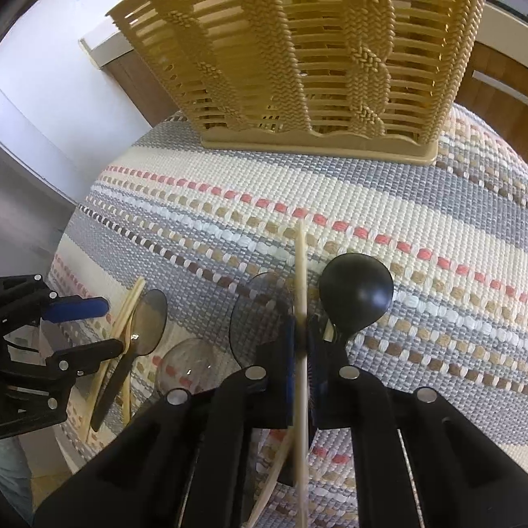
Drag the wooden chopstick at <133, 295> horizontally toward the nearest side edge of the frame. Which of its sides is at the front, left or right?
left
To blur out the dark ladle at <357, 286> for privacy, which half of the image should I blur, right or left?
right
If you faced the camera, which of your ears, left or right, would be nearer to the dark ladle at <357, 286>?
left
